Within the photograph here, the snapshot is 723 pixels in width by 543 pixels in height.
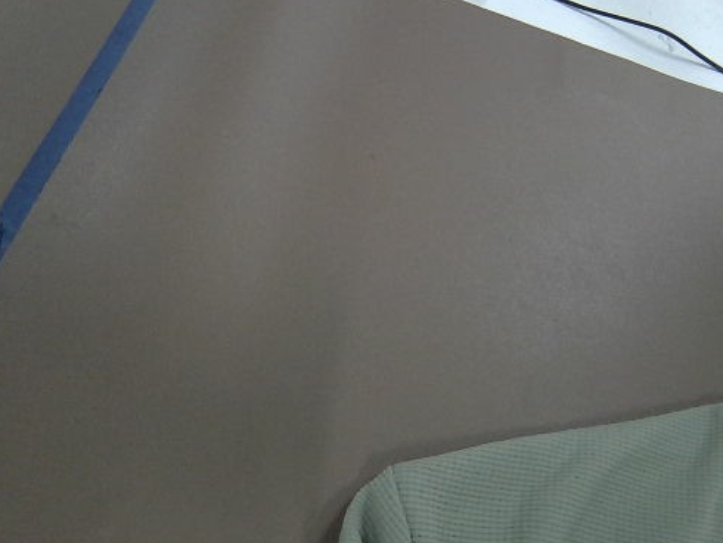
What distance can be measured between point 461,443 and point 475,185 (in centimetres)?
11.6

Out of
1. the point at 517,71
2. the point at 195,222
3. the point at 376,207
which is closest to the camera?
the point at 195,222

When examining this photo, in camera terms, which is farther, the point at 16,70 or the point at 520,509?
the point at 16,70

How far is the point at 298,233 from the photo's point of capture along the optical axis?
0.905ft

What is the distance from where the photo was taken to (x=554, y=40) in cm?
35.9

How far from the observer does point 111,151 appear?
275mm

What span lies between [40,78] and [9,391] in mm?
132

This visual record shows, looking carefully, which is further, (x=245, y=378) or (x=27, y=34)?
(x=27, y=34)

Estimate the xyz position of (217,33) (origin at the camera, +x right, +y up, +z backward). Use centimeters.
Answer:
(-6.5, 10.9, -31.4)

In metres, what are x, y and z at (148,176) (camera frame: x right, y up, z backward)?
(-0.084, 0.038, -0.273)

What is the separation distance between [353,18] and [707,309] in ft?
0.700

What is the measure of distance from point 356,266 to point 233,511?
10.2 centimetres

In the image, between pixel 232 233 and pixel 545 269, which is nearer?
pixel 232 233

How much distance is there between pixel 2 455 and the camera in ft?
0.716

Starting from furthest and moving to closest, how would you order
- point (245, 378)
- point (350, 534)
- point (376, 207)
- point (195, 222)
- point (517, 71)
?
point (517, 71), point (376, 207), point (195, 222), point (245, 378), point (350, 534)

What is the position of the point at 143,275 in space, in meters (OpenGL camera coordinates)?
(-0.080, -0.001, -0.254)

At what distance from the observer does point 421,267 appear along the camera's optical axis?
281 millimetres

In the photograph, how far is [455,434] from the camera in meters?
0.252

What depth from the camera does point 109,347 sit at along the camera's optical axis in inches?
9.45

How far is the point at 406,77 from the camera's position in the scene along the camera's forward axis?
0.326 m

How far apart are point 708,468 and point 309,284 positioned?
170 mm

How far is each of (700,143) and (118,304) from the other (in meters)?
0.289

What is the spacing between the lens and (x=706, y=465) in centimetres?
26.4
